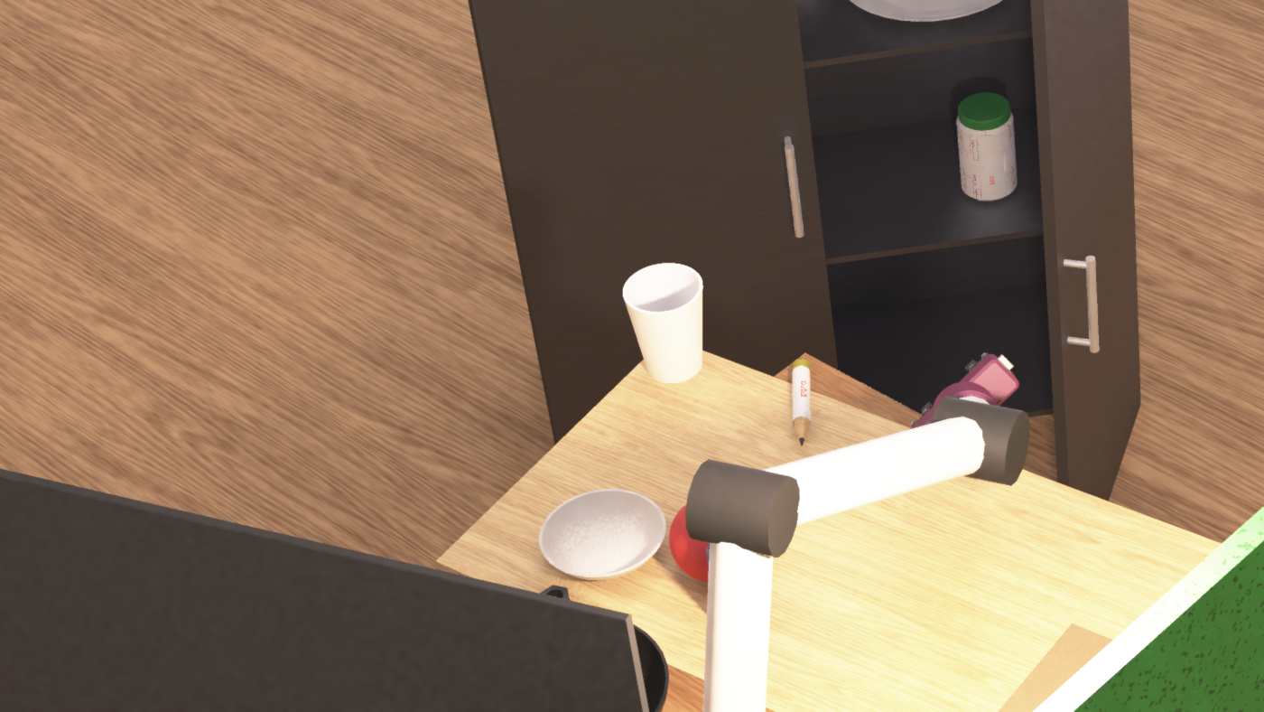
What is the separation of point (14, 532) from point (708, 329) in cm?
169.5

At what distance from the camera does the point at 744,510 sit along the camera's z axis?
7.698ft

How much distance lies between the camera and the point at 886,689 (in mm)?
2652

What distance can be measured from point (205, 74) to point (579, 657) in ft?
9.71

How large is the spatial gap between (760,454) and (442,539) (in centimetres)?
111.1

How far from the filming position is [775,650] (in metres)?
2.71

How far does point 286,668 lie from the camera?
2.21m

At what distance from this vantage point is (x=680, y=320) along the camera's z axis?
2.95m

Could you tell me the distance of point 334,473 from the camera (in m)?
4.08

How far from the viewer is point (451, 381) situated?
419.4 centimetres

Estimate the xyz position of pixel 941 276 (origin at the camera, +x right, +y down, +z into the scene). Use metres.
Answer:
(0.423, -0.108, 4.160)

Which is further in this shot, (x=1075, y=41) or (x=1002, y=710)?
(x=1075, y=41)

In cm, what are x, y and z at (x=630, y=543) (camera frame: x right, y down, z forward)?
(-0.1, 17.4, 283.2)

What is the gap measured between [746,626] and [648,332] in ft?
2.04

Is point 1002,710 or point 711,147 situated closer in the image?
point 1002,710

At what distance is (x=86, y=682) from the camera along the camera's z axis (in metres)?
2.33

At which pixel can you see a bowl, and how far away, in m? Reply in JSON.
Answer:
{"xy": [602, 534], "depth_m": 2.846}

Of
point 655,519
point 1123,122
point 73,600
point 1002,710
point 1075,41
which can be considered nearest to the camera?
point 73,600
